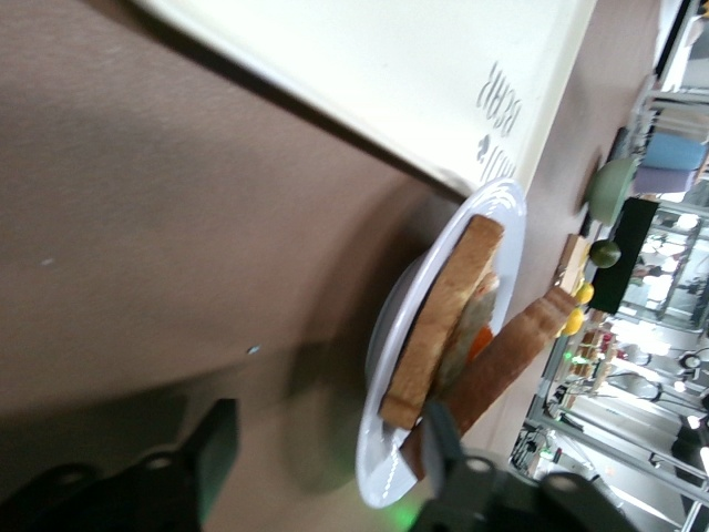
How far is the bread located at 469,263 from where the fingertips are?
10.9 cm

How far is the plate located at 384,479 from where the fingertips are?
10.9 cm

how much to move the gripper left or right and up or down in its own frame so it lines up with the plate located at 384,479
2.6 cm right; 6.7 cm down

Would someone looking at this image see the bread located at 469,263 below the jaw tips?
no

